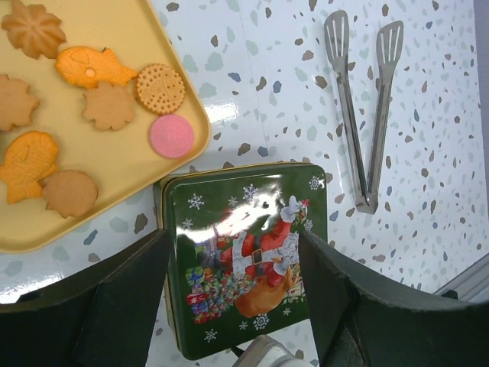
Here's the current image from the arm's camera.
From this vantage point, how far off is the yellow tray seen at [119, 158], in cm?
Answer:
28.3
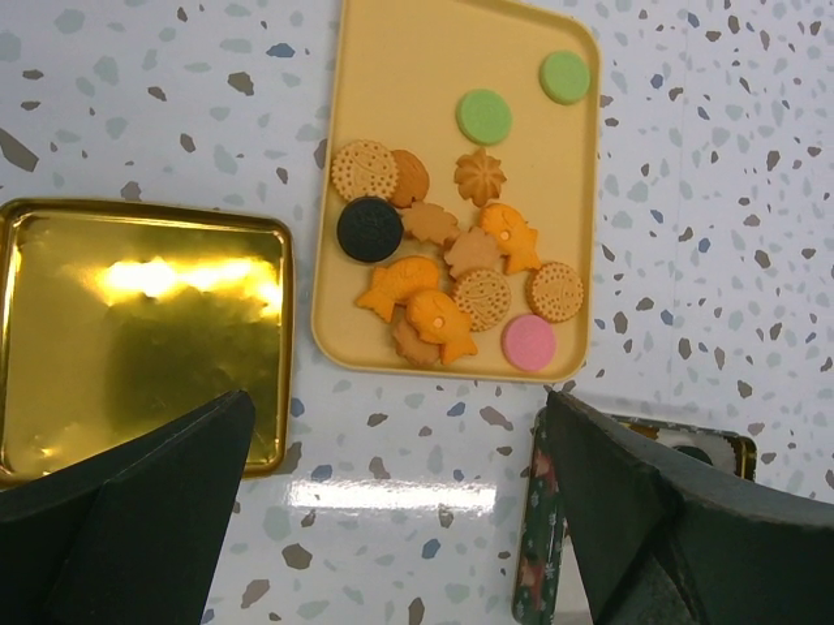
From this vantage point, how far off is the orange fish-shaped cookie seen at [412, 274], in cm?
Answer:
36.3
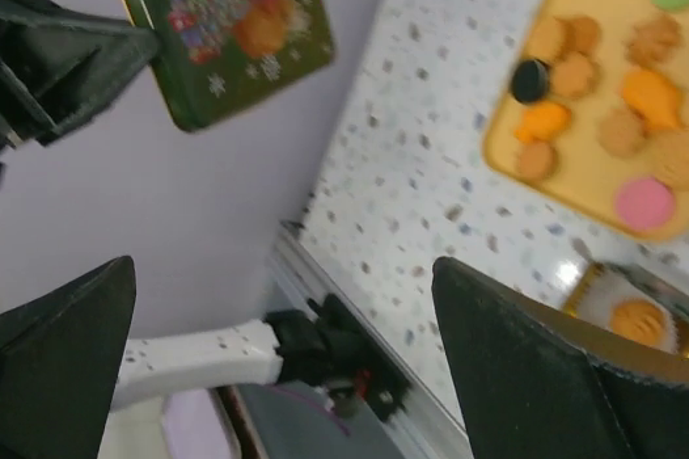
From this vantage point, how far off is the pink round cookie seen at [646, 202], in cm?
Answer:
42.2
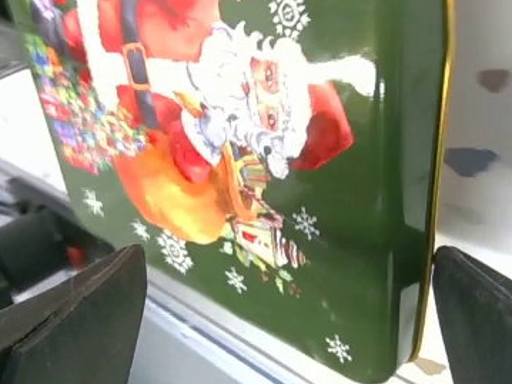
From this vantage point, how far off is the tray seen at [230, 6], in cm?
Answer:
13.2
